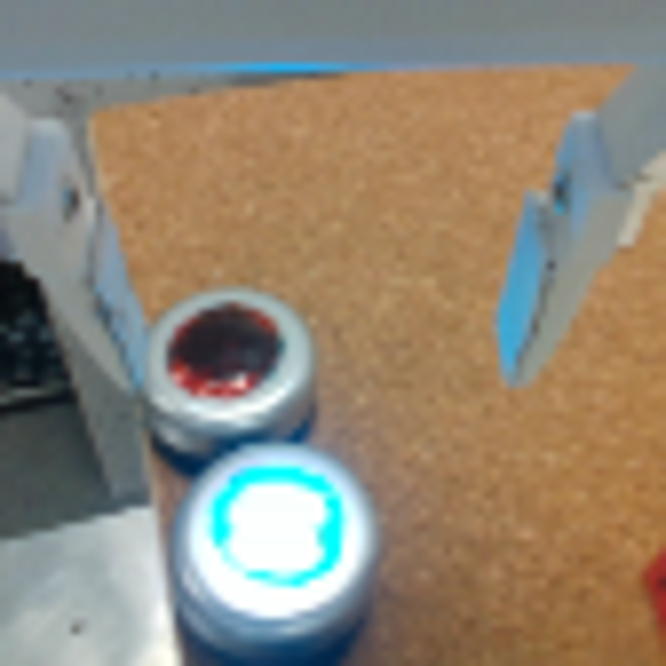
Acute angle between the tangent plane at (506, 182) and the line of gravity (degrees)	90 deg
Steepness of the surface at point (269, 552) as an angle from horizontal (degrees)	4 deg
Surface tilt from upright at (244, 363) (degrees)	82 deg
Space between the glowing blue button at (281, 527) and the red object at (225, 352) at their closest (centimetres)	3 cm
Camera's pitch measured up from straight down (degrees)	38 deg
